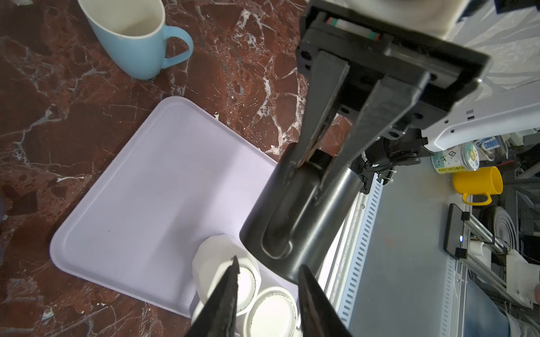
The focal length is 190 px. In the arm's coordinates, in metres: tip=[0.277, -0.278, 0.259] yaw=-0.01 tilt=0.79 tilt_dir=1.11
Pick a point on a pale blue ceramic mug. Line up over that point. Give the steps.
Pale blue ceramic mug: pixel (131, 38)
Spot straight below the gripper: (209, 232)
Offset right in the picture: about -0.113 m
Offset up in the picture: about 0.210 m
Picture right, in the arm's axes = (cos(yaw), sin(yaw)) = (cos(-0.01), sin(-0.01)) = (1.000, -0.010)
Picture up, in the arm's axes = (-sin(yaw), cos(yaw)) = (0.010, 1.000)
Move = offset right * picture right + offset up * picture up = -0.113 * (1.000, -0.010) + 0.210 * (0.010, 1.000) = (-0.111, 0.211) m
Target = tip + move = (0.277, -0.278) + (-0.111, 0.211) = (0.166, -0.067) m
Length of the move = sqrt((-0.111)^2 + 0.211^2) = 0.238 m
Lined up already (within 0.02 m)? 0.238 >= 0.02, so no
